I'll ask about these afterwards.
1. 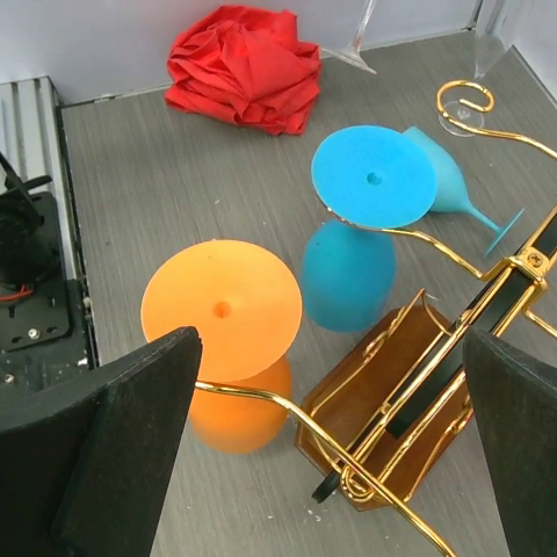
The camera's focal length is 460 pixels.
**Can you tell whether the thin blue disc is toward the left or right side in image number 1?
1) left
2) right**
2

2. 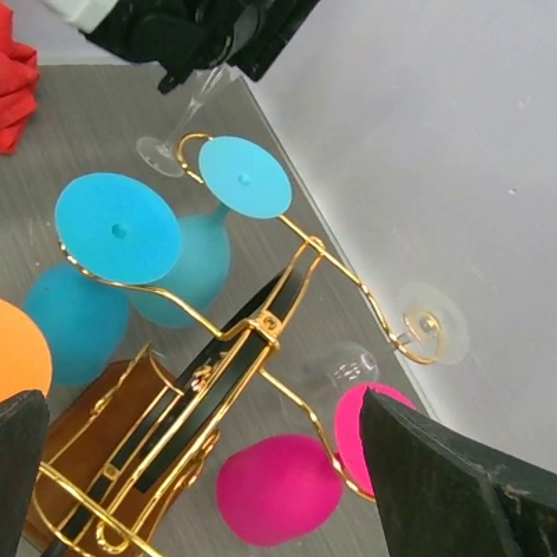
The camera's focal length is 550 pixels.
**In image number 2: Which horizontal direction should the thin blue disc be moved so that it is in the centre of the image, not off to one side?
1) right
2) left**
1

